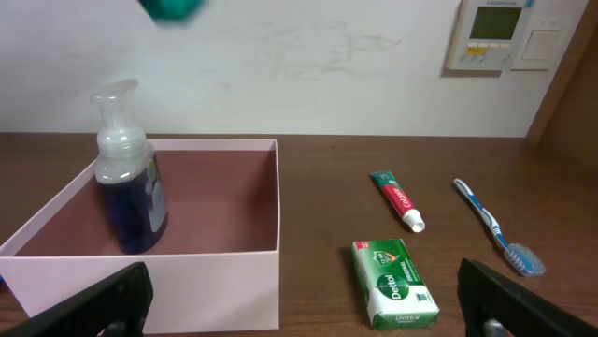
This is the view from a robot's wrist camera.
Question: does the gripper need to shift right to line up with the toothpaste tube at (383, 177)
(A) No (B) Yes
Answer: (B)

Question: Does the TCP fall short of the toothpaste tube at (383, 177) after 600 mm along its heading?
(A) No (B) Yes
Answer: (A)

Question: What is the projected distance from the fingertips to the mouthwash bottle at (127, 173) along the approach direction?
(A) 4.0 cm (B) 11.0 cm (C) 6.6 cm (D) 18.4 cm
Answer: (D)

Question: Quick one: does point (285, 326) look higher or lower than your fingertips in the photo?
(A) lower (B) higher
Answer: (A)

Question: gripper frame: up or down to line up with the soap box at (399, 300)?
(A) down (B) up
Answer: (A)

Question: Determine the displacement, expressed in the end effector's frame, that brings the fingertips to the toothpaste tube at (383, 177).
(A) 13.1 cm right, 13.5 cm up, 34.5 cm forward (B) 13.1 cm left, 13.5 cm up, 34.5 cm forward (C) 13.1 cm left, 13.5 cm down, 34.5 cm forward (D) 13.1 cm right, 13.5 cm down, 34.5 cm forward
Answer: (D)

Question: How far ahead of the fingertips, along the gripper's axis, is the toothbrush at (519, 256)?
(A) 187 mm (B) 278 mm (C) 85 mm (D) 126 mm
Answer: (A)

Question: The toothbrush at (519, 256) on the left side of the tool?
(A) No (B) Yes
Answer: (A)

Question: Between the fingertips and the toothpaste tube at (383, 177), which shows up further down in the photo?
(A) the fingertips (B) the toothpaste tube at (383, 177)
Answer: (A)

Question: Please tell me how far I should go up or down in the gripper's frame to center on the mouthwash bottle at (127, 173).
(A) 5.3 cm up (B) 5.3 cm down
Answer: (B)

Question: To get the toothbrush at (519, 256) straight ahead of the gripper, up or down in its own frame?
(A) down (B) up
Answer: (A)

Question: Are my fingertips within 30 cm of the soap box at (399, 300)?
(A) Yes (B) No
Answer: (A)

